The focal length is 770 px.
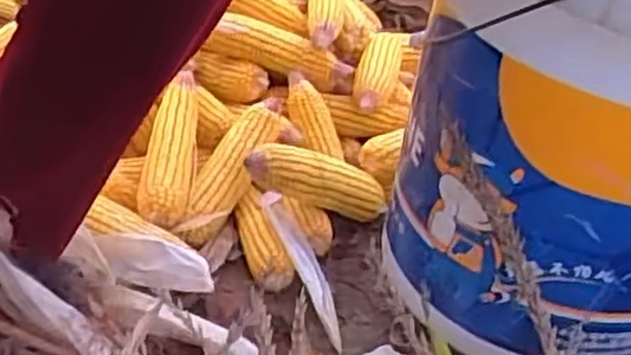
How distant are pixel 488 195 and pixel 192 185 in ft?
1.280

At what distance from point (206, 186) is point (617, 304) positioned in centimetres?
44.8

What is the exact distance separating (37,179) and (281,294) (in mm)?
297

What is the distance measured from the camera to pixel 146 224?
0.785 meters

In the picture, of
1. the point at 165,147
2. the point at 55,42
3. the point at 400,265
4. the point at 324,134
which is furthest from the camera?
the point at 324,134

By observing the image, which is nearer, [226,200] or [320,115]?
[226,200]

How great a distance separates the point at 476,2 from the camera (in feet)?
1.705

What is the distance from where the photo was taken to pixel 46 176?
569mm

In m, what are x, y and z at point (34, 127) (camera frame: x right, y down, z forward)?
(-0.205, -0.037, 0.558)

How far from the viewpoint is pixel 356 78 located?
102.1 cm

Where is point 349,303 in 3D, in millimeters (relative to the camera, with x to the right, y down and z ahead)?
(37, 135, 830)

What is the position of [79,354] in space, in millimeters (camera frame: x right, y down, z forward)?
(-164, 123, 531)

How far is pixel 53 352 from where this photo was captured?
0.534 m

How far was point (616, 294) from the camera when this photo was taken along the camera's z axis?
0.585 meters

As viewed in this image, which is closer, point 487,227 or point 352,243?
point 487,227

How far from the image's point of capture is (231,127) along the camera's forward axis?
0.891m

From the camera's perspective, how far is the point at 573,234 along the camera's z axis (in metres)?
0.550

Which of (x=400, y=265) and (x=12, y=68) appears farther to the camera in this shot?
(x=400, y=265)

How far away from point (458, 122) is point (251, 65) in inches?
18.33

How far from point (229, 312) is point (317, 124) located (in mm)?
295

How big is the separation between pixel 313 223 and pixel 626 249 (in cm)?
38.2

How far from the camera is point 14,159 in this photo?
567 mm

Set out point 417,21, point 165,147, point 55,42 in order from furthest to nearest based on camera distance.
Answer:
point 417,21 → point 165,147 → point 55,42
